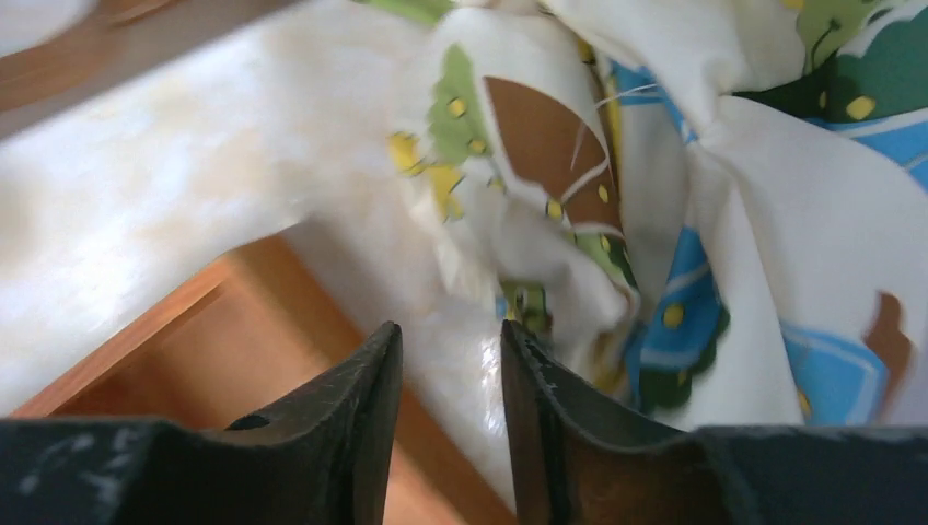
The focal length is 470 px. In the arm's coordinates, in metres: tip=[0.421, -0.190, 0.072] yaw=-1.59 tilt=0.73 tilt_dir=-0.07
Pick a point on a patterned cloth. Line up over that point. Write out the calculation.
Patterned cloth: at (702, 197)
Where the gripper would land: (449, 301)
Offset right in the image ≈ 0.050 m
Offset up in the image ≈ 0.041 m
Image right, in the arm's axes = (cos(yaw), sin(yaw)) = (cos(-1.59), sin(-1.59)) = (-0.019, -1.000)
Image up, in the arm's axes = (-sin(yaw), cos(yaw)) = (1.000, -0.019)
Move = offset right × image right + offset up × image up = 0.050 × (-0.019, -1.000) + 0.041 × (1.000, -0.019) = (0.040, -0.051) m
Target = tip + move = (0.421, -0.190) + (0.040, -0.051) = (0.461, -0.241) m
Distance to move = √(0.040² + (-0.051)²) = 0.065 m
Lined up before the move (within 0.02 m)? 0.065 ≥ 0.02, so no
